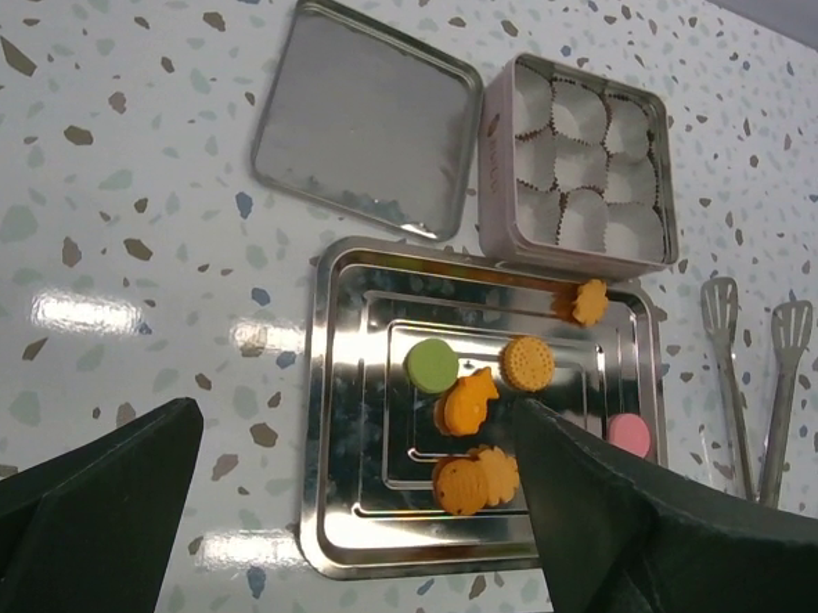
> From the camera's view, the space between the pink disc located at column 629, row 431 and the green disc located at column 432, row 361 lies on which side of the pink disc located at column 629, row 431, right or left?
A. left B. right
A. left
> Suppose a light puff of air blows the green disc located at column 432, row 361 slightly toward the camera's right. Do the green disc located at column 432, row 361 and the pink disc located at column 629, row 431 end up further apart or closer together?
A. closer together B. further apart
A. closer together
